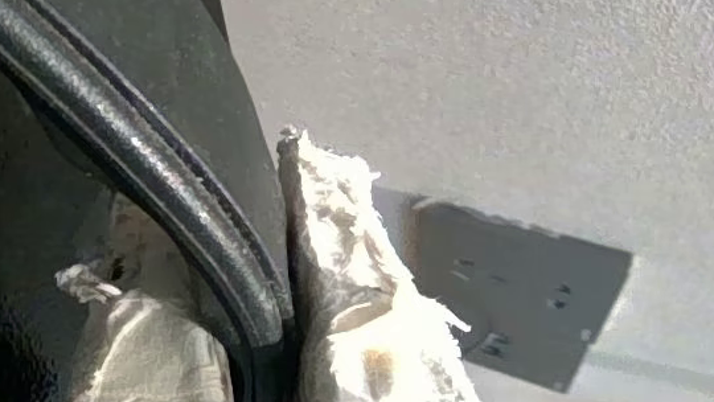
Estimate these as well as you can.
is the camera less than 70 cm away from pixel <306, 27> Yes
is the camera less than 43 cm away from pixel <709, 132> Yes
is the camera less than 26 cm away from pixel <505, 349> No
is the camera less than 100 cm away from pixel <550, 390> Yes
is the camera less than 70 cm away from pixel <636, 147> Yes
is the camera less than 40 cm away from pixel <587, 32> Yes
